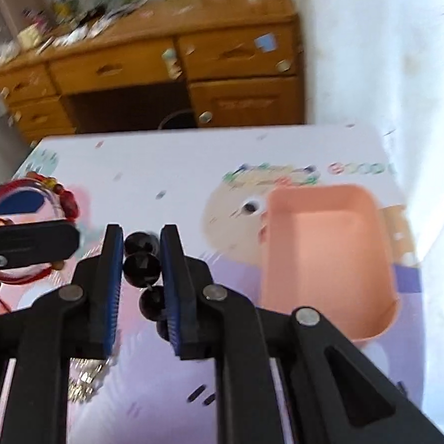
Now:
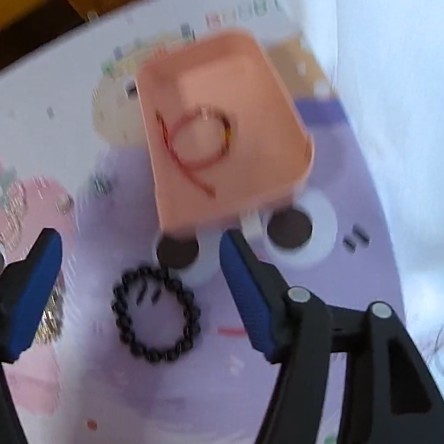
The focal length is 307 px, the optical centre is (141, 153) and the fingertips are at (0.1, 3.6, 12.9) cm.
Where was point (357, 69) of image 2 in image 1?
out of view
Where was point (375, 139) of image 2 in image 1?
[443, 311]
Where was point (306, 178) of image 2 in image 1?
[382, 332]
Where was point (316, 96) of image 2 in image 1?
[401, 264]
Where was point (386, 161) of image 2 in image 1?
out of view
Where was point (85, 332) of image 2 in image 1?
[118, 409]
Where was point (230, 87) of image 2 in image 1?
[338, 236]
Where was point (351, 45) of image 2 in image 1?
out of view
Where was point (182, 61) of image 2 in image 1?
[306, 199]
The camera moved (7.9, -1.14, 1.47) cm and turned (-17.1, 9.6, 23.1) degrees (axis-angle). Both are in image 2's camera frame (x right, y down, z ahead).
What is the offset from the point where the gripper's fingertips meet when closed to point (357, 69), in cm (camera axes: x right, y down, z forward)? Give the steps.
In image 1: out of view, so can't triangulate
Depth: about 16.6 cm
Right of the camera: about 14.8 cm
Down from the camera: about -5.7 cm
From the fingertips = (right, down, depth) - fingertips = (14.8, -5.7, 16.6) - (0.1, 3.6, 12.9) = (14.7, -9.3, 3.7) cm
Between the fingers? no
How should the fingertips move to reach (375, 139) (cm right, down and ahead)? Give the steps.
In image 1: (443, 311)
Lens distortion: too large to triangulate
Depth: about 18.5 cm
Right of the camera: about 17.9 cm
Down from the camera: about -1.1 cm
From the fingertips = (right, down, depth) - fingertips = (17.9, -1.1, 18.5) - (0.1, 3.6, 12.9) = (17.8, -4.7, 5.6) cm
Between the fingers? no
